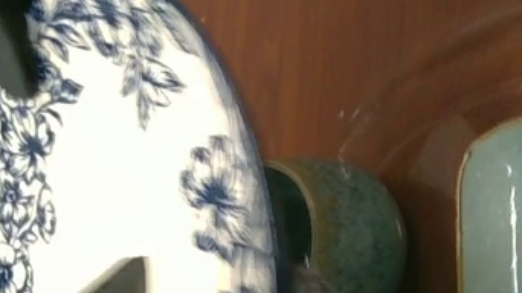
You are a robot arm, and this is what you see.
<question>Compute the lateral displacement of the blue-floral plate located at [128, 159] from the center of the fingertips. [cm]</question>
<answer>3.4 cm left</answer>
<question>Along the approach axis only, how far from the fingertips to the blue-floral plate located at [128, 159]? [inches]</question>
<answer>2.5 in</answer>
